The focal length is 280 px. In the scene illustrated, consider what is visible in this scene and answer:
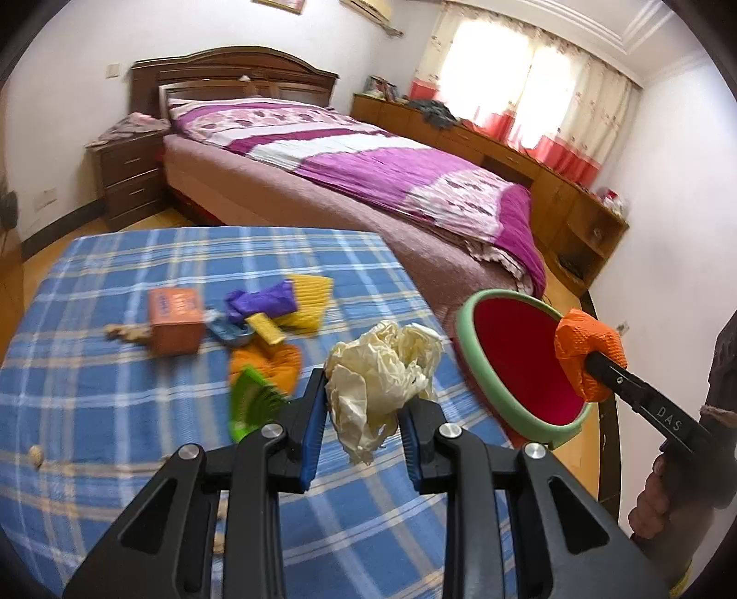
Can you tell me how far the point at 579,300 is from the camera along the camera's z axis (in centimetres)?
192.3

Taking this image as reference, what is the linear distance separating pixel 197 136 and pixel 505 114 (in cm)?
293.6

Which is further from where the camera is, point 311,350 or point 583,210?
point 583,210

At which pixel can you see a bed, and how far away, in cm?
(369,175), 87.5 cm

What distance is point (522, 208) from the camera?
1.238 metres

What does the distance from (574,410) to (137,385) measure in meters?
0.526

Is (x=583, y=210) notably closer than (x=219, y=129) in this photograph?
No

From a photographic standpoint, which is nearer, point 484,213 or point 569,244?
point 484,213

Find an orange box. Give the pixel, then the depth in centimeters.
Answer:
(178, 320), 19.9 centimeters

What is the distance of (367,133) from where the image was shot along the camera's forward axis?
1.783m

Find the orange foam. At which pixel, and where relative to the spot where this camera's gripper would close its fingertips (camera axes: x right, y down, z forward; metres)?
[587,350], offset (0.175, 0.001, 0.039)

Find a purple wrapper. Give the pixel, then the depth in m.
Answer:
(263, 302), 0.270 m

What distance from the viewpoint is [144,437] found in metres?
0.158

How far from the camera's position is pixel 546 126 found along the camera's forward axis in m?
2.161

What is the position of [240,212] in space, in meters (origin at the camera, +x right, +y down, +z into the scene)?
(-0.506, -0.375, 1.025)

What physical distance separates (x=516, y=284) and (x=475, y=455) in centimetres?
75.0

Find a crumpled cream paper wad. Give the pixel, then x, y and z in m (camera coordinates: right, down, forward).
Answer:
(383, 373), at (0.006, 0.022, 0.090)

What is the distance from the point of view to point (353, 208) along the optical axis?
32.54 inches

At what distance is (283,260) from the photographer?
1.230 ft

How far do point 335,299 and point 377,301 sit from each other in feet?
0.185

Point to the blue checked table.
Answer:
[115, 369]

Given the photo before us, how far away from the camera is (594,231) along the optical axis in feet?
6.098

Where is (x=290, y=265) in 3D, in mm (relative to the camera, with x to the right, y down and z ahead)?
(-100, -53, 370)
